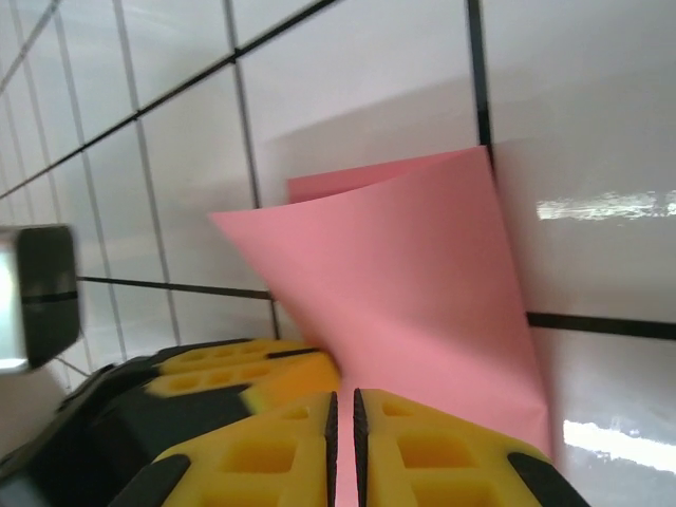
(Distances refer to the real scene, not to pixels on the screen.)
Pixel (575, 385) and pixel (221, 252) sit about 156 millimeters from each other.
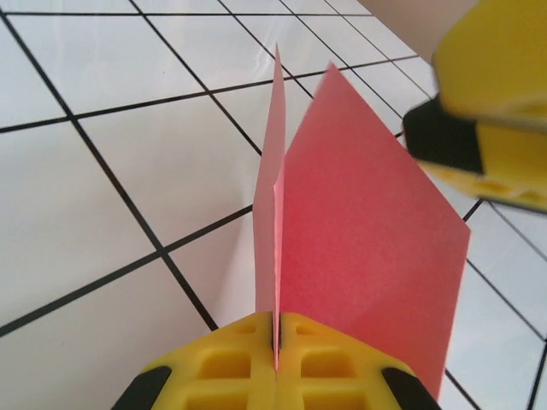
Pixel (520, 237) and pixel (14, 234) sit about 395 millimeters from each other.
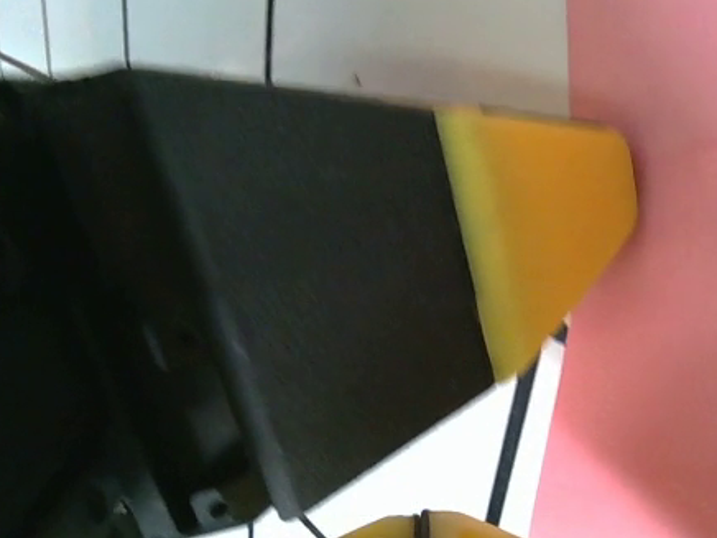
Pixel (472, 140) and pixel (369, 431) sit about 38 millimeters from each other.
